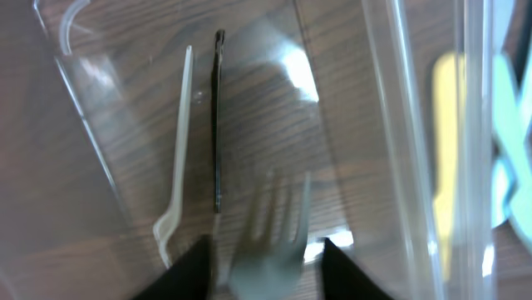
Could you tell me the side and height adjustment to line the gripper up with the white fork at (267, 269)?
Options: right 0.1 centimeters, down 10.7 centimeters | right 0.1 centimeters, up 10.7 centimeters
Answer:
right 0.1 centimeters, down 10.7 centimeters
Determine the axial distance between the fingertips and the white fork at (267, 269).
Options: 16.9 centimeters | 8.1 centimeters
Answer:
8.1 centimeters
